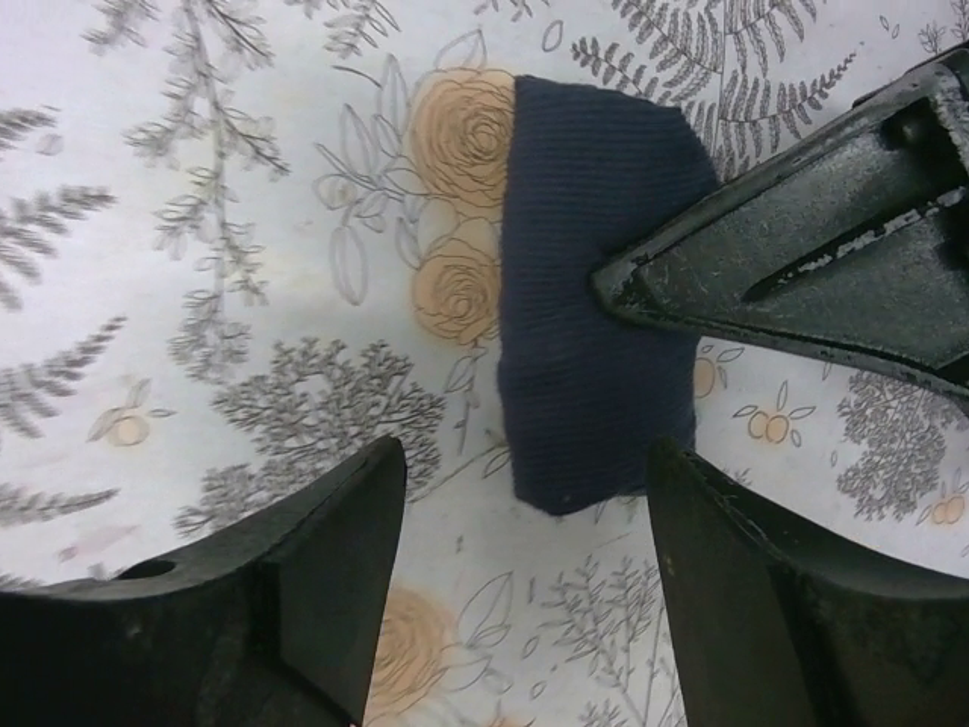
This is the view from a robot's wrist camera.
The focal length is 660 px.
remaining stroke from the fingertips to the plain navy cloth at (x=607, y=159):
54 mm
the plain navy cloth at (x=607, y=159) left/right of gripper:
Right
